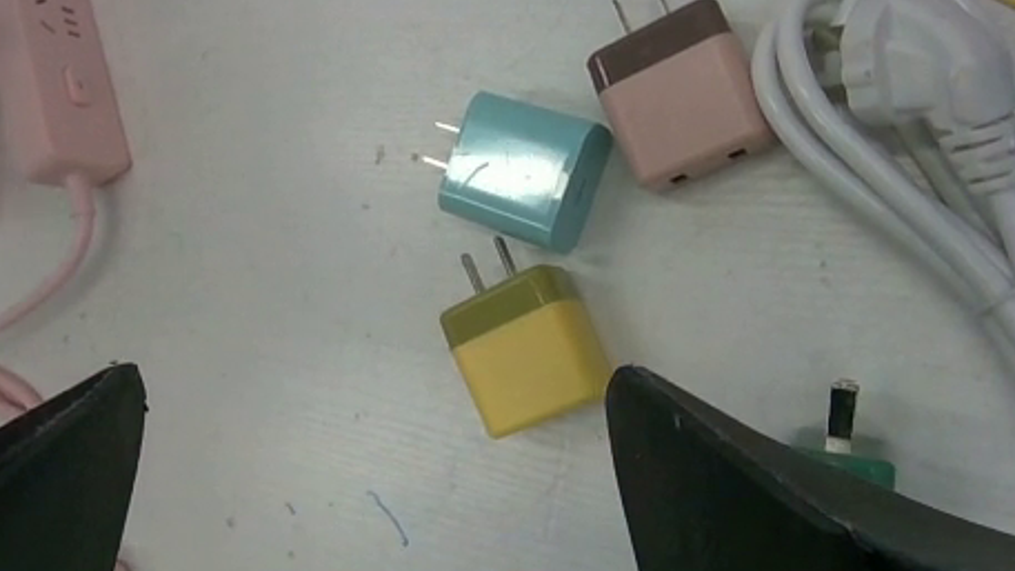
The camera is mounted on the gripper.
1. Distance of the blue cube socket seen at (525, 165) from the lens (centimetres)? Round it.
27
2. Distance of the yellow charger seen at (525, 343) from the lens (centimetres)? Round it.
27
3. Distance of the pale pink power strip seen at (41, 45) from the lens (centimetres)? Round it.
38
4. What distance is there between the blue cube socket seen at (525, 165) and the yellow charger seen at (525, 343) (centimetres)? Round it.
5
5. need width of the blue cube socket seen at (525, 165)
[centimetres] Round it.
5
